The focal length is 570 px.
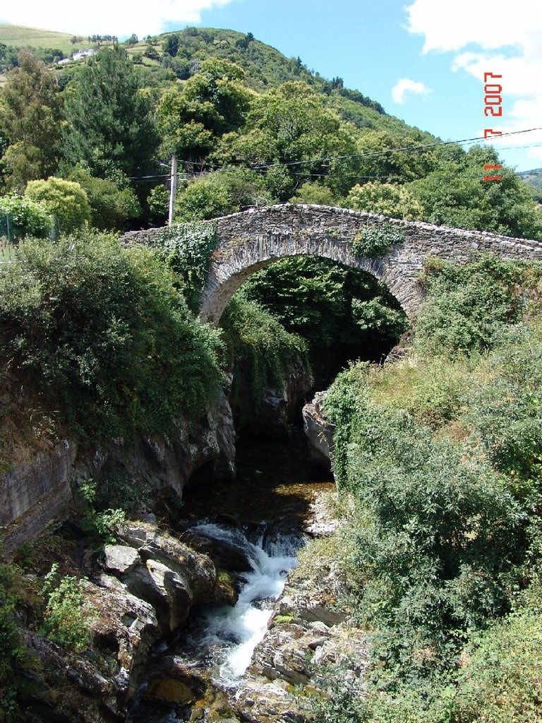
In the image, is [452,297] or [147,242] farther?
[147,242]

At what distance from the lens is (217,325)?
17.0 meters

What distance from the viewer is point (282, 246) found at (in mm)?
14508

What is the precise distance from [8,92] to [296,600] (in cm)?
2414

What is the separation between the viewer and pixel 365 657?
669 centimetres

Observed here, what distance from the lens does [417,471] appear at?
6633 millimetres

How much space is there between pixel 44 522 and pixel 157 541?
175cm

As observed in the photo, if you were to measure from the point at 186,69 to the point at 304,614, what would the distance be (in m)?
60.7

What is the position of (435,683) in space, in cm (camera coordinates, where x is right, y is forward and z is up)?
(163, 567, -318)

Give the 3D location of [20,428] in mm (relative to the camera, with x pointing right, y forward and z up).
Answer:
(-3768, 8641, -1015)

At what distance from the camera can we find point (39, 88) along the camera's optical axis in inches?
966

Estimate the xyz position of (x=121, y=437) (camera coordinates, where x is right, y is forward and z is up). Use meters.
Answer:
(-2.76, 10.62, -1.40)

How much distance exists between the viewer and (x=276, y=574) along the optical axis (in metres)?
10.8

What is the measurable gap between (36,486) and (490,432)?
251 inches

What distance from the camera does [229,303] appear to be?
1811 centimetres

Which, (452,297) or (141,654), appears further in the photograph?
(452,297)

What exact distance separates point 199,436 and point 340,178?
1866 centimetres

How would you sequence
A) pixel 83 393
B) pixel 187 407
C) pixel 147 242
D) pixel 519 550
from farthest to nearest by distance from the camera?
pixel 147 242 → pixel 187 407 → pixel 83 393 → pixel 519 550

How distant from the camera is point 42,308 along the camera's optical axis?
30.1 ft

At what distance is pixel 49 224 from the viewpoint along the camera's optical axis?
14258mm

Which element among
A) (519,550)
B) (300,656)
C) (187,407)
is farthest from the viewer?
(187,407)

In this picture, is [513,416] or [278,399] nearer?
[513,416]

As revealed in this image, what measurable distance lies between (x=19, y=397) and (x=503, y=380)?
7.23m
